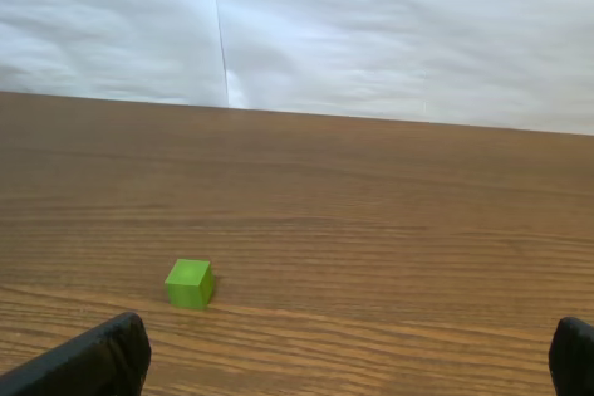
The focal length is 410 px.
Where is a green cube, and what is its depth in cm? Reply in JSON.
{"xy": [191, 282], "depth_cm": 31.2}
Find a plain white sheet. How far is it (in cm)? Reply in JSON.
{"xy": [91, 39], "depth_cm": 60.6}
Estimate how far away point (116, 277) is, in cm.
34.4
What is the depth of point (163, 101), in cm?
65.5
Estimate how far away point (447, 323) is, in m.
0.321
